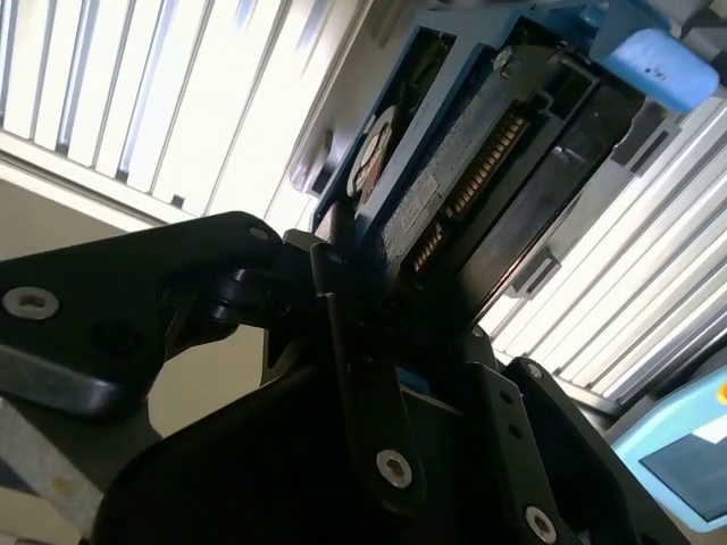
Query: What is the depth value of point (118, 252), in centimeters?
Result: 8.4 cm
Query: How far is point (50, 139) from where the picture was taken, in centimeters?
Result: 30.0 cm
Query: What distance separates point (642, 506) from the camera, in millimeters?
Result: 85 mm
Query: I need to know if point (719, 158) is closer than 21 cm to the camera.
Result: nope
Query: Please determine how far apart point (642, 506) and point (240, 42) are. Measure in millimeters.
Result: 288 mm
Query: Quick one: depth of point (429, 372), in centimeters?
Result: 11.3 cm
